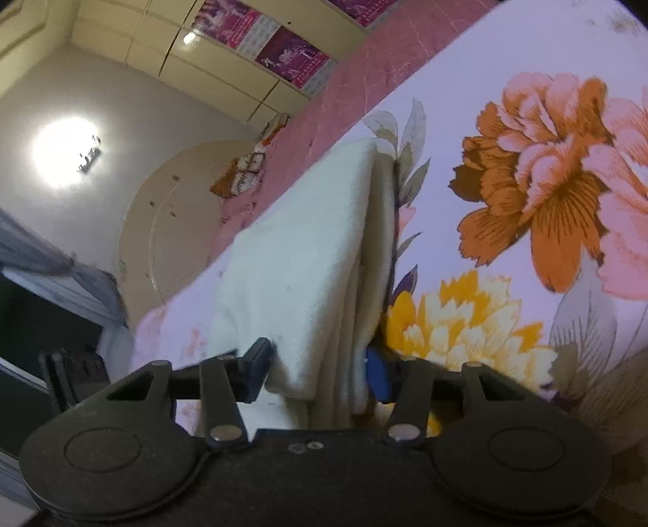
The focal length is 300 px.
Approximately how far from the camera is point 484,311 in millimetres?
113

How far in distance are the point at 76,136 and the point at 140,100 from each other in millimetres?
658

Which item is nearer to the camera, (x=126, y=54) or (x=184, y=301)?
(x=184, y=301)

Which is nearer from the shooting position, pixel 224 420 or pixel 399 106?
pixel 224 420

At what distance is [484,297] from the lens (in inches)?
4.54

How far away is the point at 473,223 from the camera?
5.20 inches

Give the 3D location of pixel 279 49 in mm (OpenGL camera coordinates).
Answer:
(-296, 1730, -1800)

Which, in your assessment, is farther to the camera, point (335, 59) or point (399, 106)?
point (335, 59)

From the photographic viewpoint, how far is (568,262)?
85mm

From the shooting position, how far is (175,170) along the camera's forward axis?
1.833m

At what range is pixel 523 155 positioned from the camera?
0.114 metres

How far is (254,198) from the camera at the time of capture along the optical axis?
169.9 cm

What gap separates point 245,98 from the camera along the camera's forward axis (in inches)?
86.98

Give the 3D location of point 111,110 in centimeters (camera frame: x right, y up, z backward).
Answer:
(-156.2, 125.6, -161.9)

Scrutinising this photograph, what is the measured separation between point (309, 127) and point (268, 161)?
1.756 ft

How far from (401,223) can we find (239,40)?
2.438 meters

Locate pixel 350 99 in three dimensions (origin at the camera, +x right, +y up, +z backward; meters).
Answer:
(0.132, 0.713, -1.061)

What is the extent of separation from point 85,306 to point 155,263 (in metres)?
0.498

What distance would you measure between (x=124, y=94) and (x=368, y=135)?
2547 millimetres

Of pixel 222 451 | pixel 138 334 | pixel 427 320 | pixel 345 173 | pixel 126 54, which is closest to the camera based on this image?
pixel 222 451

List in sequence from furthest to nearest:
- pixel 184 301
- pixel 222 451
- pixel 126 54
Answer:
pixel 126 54 > pixel 184 301 > pixel 222 451

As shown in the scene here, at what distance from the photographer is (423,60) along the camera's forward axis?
74.0cm

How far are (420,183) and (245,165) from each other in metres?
1.967
